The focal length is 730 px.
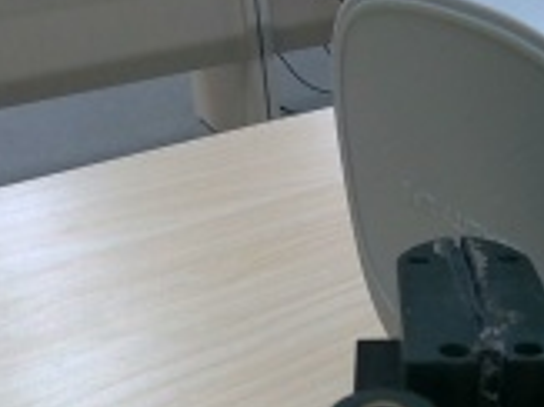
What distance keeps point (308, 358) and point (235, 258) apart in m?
0.093

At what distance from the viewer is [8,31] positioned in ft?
5.128

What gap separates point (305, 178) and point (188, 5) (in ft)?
4.163

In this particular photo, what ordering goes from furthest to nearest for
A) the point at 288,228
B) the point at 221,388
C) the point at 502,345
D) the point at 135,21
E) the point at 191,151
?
the point at 135,21, the point at 191,151, the point at 288,228, the point at 221,388, the point at 502,345

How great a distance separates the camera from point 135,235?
1.368 feet

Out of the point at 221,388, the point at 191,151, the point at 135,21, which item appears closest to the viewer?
the point at 221,388

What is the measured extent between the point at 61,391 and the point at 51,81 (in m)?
1.409

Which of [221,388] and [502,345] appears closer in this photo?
[502,345]

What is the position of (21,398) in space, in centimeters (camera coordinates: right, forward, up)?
(-9.9, 30.8, -7.9)

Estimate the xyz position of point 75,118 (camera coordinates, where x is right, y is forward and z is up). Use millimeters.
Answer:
(-579, 2346, 253)

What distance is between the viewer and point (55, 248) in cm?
41.4

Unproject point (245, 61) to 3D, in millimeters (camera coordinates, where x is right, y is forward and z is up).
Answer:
(-54, 1747, 328)

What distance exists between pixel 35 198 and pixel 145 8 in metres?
1.219

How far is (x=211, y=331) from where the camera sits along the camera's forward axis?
0.330 metres

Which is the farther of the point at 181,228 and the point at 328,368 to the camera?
the point at 181,228

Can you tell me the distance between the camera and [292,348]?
31.3 cm

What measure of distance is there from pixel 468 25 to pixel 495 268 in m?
0.034

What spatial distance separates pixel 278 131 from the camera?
0.531m

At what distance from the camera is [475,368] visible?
0.077 metres

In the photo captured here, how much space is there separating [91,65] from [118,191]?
123.3 centimetres

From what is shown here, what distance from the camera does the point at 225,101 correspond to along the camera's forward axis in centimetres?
204.1

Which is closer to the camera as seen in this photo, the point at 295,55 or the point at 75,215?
the point at 75,215

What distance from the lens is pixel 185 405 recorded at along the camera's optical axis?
29.0cm
